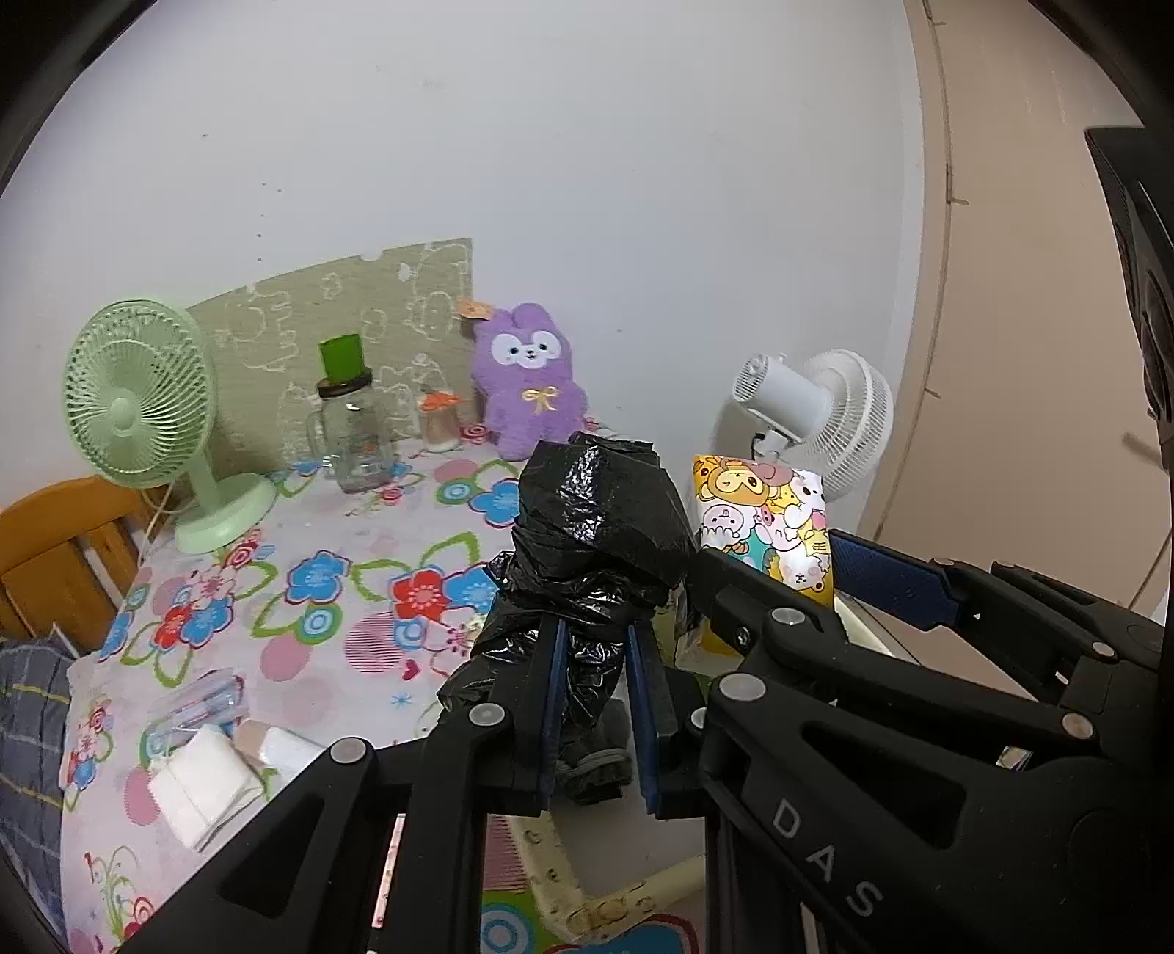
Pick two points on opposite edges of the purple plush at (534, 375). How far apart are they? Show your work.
Real span ≈ 12.1 cm
Endpoints: (484, 392), (571, 364)
Span in pixels = √((571 − 484)² + (392 − 364)²) = 91 px
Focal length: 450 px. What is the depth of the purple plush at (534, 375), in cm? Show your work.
Depth = focal length × real span / span in pixels = 450 × 12.1 / 91 = 59.8 cm
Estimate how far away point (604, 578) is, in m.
0.113
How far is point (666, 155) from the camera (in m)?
0.539
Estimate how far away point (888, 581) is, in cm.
11.4
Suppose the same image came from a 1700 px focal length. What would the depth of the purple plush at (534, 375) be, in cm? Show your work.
Depth = focal length × real span / span in pixels = 1700 × 12.1 / 91 = 226.0 cm
